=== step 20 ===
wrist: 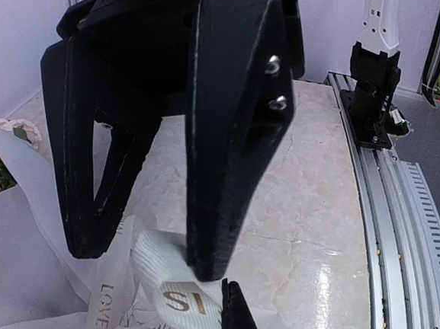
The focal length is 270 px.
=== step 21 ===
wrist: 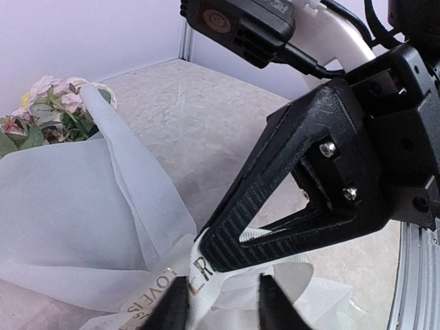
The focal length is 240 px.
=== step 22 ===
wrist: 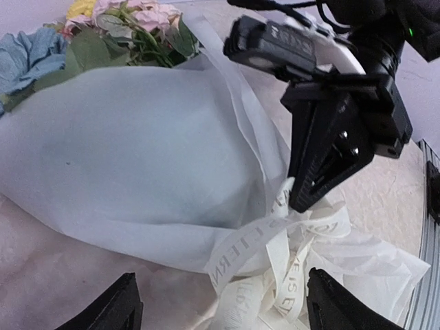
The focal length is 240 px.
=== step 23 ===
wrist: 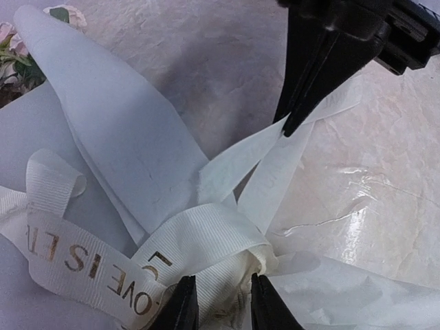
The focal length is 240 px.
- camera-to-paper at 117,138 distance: 10.9 centimetres
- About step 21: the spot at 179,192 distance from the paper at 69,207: 14.1 centimetres
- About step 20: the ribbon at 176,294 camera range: 7.5 centimetres
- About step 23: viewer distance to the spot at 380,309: 6.2 centimetres
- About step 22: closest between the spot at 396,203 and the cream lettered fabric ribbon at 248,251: The cream lettered fabric ribbon at 248,251
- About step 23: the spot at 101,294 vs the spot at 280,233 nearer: The spot at 101,294
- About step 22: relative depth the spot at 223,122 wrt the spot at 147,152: 3.5 centimetres
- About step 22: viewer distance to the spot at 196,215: 18.0 centimetres
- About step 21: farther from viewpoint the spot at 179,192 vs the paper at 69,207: The spot at 179,192
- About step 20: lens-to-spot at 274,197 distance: 32.7 centimetres
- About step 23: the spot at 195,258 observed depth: 8.9 centimetres
